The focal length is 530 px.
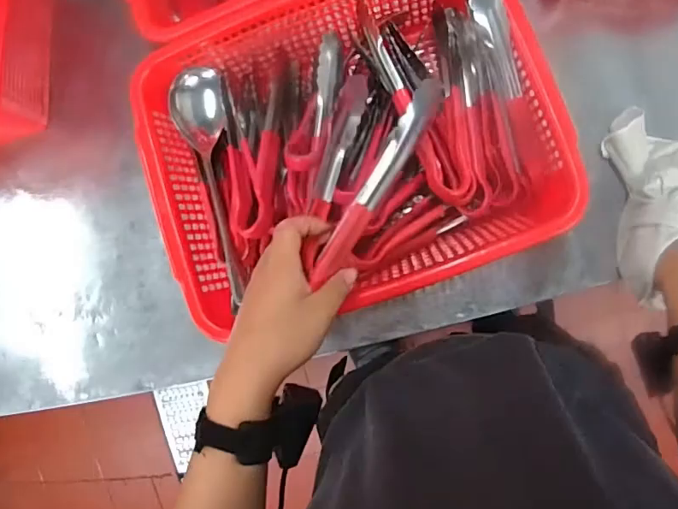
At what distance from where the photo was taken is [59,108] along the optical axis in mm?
700

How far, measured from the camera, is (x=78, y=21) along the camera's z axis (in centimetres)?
73.4

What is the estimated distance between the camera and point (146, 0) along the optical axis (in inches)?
22.02

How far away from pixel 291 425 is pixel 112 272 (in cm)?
40.9

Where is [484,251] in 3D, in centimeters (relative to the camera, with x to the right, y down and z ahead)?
(14.3, -0.3, 50.5)

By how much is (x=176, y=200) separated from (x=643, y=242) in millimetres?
524

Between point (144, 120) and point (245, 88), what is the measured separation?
11.9 cm

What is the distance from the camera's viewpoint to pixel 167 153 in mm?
555

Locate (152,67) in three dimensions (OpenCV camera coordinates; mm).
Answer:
(-214, -213, 548)

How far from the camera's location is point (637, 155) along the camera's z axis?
1.834ft

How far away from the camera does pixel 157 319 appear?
2.201 feet

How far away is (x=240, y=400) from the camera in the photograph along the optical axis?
1.218 feet

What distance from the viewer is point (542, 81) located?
49.4 centimetres

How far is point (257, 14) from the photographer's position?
551mm

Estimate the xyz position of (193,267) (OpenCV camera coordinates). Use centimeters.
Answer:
(-15.3, 1.4, 53.8)
